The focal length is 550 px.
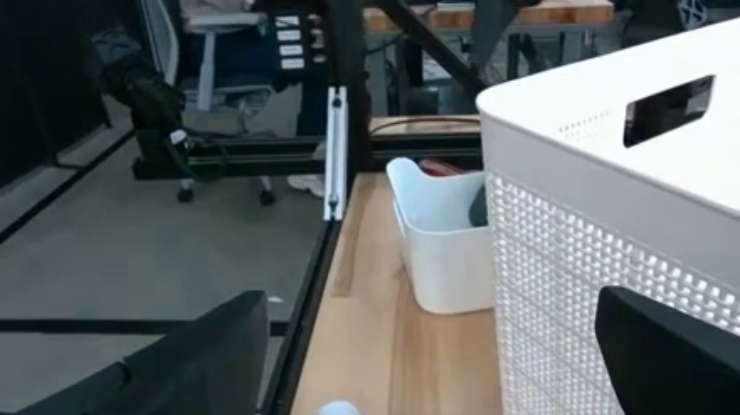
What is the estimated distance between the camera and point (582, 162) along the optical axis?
16.9 centimetres

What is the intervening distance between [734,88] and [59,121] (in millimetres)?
3235

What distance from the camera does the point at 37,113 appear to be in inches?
109.74

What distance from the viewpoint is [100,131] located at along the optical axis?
325.7 cm

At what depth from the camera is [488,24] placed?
23.4cm

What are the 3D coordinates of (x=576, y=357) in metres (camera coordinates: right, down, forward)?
(0.081, 0.059, 0.207)

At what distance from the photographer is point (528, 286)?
217 millimetres

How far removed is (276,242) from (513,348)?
189.9cm

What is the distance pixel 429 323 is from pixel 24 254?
2.27m

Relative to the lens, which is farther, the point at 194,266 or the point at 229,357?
the point at 194,266

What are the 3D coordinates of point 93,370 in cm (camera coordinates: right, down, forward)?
(-80.6, 47.7, 158.8)

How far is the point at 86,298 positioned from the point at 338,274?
1.73m

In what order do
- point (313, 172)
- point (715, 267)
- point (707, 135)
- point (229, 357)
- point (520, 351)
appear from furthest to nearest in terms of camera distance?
point (313, 172)
point (707, 135)
point (520, 351)
point (715, 267)
point (229, 357)

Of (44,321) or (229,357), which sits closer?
(229,357)

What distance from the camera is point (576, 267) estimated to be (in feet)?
0.62

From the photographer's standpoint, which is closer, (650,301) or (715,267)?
(650,301)

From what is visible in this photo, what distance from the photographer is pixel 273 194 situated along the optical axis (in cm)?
245.2

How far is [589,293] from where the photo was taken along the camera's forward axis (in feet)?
0.61

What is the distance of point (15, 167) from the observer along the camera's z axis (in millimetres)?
2673

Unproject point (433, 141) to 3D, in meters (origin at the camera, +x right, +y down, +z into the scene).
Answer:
(0.080, -0.082, 0.684)

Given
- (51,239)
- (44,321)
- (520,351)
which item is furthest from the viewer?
(51,239)

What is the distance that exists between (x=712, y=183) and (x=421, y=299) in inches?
8.59

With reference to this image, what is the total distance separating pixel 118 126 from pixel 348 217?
10.535ft
